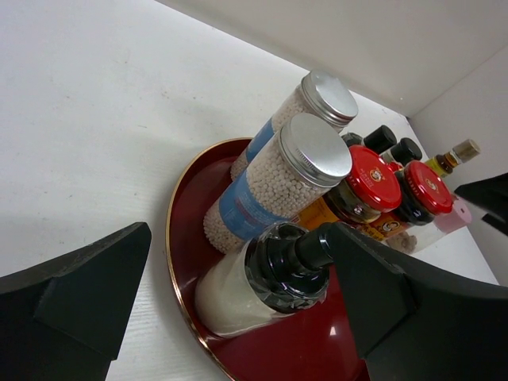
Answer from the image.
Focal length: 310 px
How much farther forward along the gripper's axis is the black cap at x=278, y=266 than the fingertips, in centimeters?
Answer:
roughly 0.5 cm
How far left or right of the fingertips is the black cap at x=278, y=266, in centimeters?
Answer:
2.3 cm to the right
